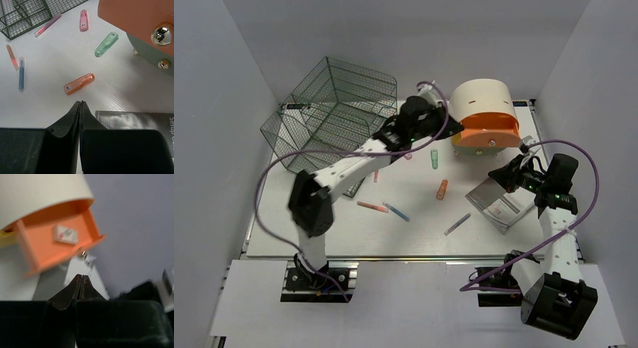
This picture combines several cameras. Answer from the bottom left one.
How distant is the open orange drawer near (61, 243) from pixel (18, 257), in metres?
0.175

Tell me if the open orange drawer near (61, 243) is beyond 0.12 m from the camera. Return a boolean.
True

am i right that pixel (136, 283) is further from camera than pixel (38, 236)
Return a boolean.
True

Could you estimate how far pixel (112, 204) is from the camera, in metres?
0.527

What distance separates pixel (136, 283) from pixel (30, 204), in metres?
0.547

